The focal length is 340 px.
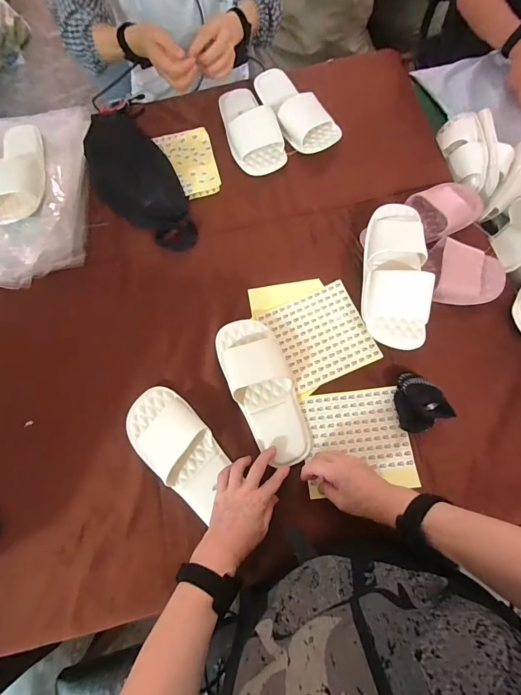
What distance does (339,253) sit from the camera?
0.64 m

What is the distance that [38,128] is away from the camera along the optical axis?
72.4cm

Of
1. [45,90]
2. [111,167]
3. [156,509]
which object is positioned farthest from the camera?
[45,90]

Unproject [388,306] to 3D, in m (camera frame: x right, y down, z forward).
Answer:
(0.211, -0.067, 0.564)

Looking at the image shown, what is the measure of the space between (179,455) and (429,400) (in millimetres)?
393

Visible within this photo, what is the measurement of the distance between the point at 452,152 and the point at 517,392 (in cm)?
53.1

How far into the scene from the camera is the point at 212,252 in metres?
0.65

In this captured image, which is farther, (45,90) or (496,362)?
(45,90)

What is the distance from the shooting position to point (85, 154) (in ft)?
2.25

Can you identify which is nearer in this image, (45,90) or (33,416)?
(33,416)

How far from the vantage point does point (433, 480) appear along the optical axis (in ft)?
1.76

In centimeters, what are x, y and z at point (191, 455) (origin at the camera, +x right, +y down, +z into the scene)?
(-10.9, 17.1, 54.3)

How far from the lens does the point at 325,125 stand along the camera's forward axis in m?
0.70

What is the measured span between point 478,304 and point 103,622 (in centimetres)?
77.3

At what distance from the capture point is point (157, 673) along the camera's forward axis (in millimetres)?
324

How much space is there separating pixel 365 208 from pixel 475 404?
40.5 centimetres

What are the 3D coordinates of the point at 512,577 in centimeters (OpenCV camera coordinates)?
(24.1, 22.0, 32.7)

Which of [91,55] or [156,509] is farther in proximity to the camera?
[91,55]

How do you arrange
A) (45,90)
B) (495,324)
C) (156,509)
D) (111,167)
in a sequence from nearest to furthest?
(156,509) → (495,324) → (111,167) → (45,90)

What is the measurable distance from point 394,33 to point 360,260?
188.0 cm

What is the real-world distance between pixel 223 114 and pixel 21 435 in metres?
0.74

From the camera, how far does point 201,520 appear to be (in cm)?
52.2

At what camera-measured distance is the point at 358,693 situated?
8.16 inches
